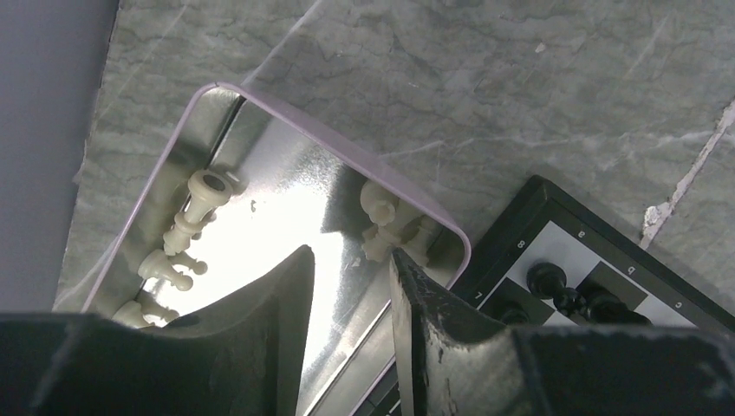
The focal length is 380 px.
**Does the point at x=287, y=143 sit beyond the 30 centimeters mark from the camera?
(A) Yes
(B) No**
(B)

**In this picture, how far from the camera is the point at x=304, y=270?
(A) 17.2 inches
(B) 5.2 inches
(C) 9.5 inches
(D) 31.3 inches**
(B)

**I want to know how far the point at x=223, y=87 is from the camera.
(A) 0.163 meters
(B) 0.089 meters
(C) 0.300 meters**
(A)

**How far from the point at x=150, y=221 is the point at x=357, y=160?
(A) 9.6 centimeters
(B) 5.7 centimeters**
(A)

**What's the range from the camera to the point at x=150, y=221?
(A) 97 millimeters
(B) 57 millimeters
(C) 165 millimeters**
(C)

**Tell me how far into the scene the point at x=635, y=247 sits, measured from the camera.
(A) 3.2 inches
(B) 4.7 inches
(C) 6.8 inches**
(C)

